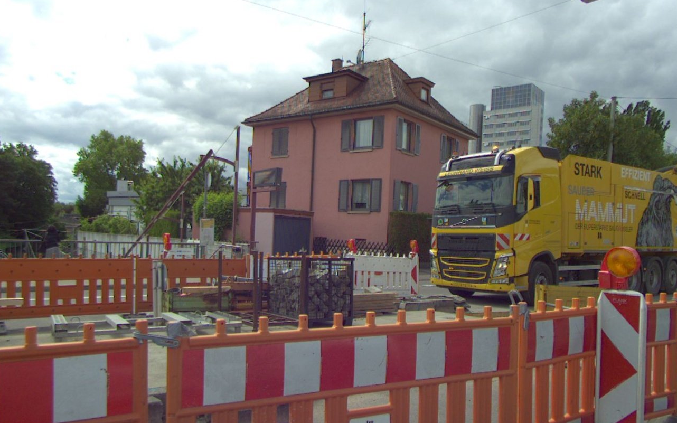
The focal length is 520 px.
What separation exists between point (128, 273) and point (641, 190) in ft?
48.8

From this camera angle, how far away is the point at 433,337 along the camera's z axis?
6.94 meters

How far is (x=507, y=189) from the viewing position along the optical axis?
12.3 m

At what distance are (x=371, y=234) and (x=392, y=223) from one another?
2.02m

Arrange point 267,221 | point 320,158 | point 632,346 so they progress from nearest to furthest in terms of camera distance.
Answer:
point 632,346 < point 267,221 < point 320,158

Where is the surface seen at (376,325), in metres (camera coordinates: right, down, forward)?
(0.53, 1.54, 7.29)

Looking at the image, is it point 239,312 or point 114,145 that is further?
point 114,145

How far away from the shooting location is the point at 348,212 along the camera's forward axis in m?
25.7

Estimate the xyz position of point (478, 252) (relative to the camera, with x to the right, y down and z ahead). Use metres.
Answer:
(3.30, 0.95, 12.70)

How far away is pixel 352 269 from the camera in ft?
38.1

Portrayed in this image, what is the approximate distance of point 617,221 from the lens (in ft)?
51.0

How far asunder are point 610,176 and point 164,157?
81.9ft

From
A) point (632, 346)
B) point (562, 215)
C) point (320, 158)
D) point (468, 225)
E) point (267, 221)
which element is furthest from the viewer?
point (320, 158)

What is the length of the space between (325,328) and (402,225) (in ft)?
54.7

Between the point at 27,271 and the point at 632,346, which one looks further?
the point at 27,271

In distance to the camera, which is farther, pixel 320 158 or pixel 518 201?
pixel 320 158

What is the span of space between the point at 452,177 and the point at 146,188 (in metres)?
23.3

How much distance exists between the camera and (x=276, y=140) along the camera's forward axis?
28570 mm

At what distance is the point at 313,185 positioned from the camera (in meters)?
27.0

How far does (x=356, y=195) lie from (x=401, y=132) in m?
3.78

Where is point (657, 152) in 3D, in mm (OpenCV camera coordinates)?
(25499, -4494, 44950)

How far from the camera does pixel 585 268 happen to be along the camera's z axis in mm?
14936

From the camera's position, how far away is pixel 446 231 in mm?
13490
